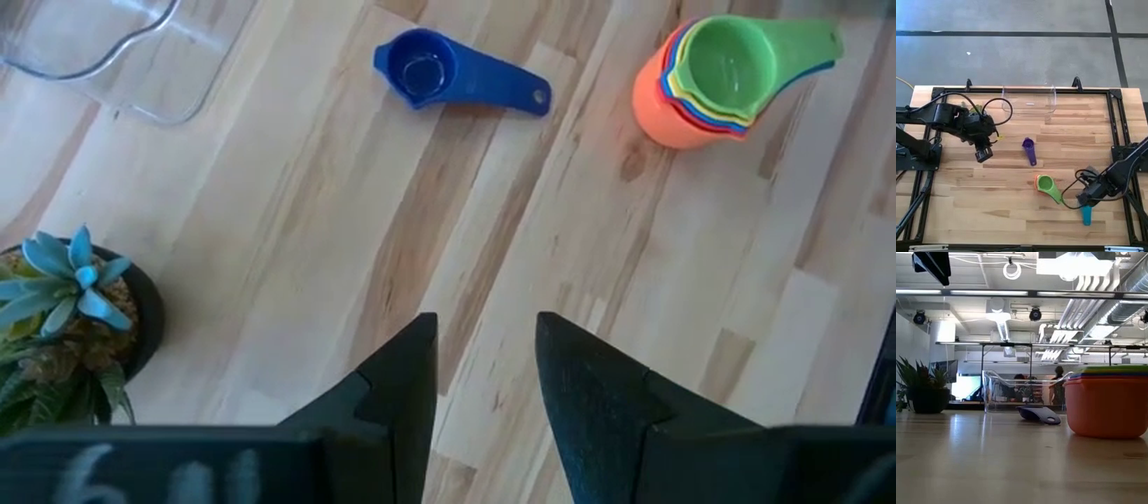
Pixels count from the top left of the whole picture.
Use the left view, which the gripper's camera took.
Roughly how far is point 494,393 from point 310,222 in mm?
186

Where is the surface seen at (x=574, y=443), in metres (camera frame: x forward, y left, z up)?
(0.083, -0.023, -0.034)

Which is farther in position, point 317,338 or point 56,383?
point 317,338

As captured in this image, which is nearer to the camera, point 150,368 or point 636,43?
point 150,368

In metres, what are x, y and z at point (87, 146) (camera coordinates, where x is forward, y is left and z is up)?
(0.321, 0.260, 0.079)

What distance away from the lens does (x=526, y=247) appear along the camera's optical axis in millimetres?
346

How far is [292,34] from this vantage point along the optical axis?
0.339 m

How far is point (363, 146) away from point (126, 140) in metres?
0.169

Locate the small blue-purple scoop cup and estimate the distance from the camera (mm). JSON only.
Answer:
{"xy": [456, 77], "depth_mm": 326}

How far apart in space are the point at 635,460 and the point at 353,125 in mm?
320

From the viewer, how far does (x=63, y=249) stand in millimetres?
234

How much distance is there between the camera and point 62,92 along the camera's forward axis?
321 mm

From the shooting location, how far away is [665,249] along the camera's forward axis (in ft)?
1.169

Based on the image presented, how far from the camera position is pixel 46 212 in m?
0.315

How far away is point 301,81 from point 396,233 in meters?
0.135

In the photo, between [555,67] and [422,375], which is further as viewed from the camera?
[555,67]

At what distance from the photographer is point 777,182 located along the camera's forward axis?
14.50 inches

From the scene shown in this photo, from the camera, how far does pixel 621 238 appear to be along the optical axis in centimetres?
35.4

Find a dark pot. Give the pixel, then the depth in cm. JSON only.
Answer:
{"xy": [150, 317], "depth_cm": 27.6}
